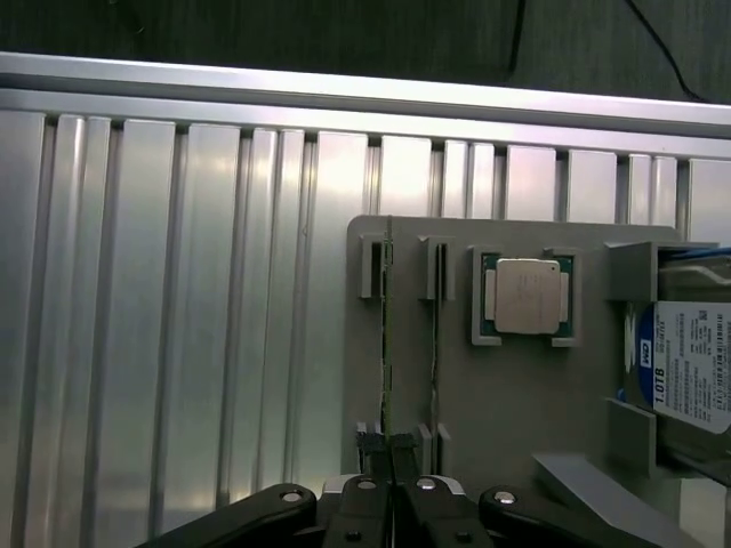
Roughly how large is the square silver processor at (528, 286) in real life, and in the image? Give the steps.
Physical size: about 4.3 cm
Edges: (528, 259), (528, 333)
Size in pixels = 333 - 259 = 74 px
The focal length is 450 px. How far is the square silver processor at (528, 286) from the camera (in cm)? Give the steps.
Distance = focal length * physical size / size in pixels = 450 * 4.3 / 74 = 26.1 cm
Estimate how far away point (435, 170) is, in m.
0.284
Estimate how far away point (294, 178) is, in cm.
27.8
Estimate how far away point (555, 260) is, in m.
0.260
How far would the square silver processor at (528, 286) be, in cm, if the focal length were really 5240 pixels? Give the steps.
Distance = focal length * physical size / size in pixels = 5240 * 4.3 / 74 = 304.5 cm
